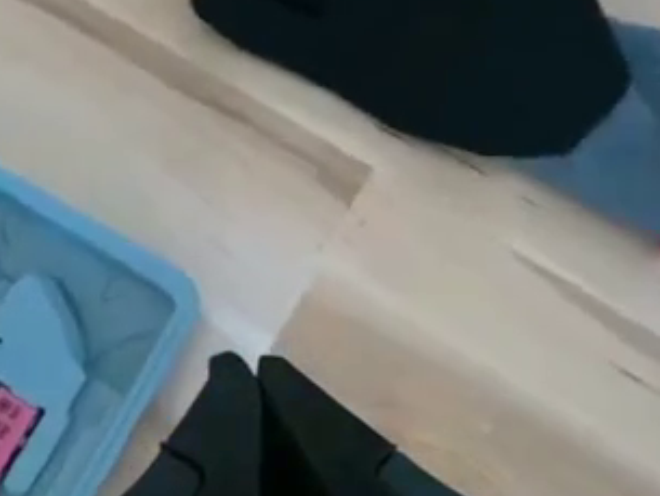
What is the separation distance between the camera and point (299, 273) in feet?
0.899

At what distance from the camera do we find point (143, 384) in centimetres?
24.7

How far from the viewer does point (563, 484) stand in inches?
10.40

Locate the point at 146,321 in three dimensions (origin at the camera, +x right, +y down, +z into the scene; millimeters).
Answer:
(-70, 28, 260)

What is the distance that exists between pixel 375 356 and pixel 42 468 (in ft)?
0.426

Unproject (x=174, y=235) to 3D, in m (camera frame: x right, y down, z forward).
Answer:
(-0.062, -0.005, 0.273)

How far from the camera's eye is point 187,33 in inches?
11.53

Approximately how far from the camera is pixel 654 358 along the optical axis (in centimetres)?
27.7

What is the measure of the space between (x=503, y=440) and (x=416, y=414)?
32 millimetres

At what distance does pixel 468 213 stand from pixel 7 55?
20.1cm

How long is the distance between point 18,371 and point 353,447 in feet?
0.668

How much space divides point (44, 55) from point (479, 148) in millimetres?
181

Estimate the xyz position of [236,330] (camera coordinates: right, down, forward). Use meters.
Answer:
(-0.036, 0.032, 0.267)

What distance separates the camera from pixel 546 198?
0.942 feet

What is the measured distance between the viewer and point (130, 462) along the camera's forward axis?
25.3cm

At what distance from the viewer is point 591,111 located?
10.97 inches

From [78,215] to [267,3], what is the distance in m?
0.113

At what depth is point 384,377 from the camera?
268mm
